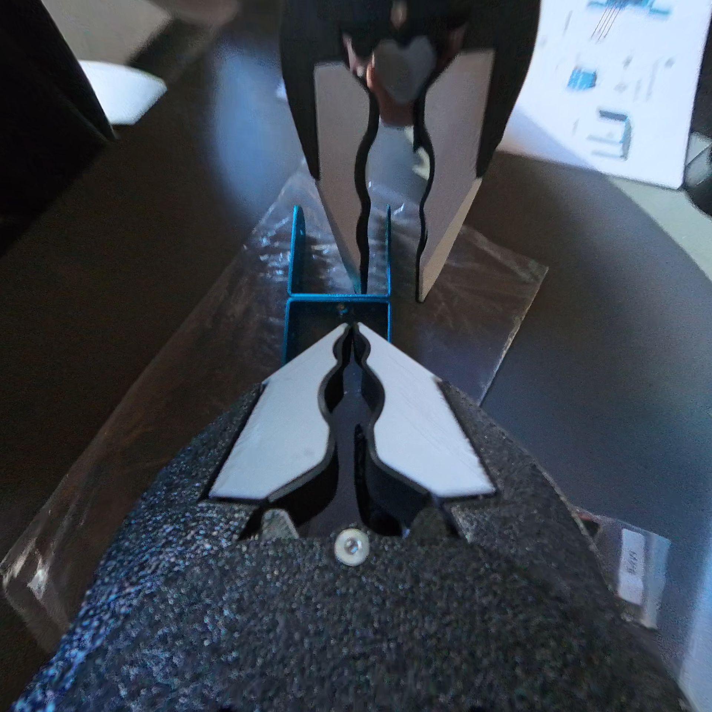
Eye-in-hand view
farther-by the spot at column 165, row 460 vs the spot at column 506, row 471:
9.8 cm
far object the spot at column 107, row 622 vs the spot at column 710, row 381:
The spot at column 710, row 381
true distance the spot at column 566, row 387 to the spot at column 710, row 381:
7.8 cm
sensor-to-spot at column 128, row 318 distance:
18.7 cm
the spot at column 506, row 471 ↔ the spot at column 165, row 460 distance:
17.4 cm
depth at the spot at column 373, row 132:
13.6 cm
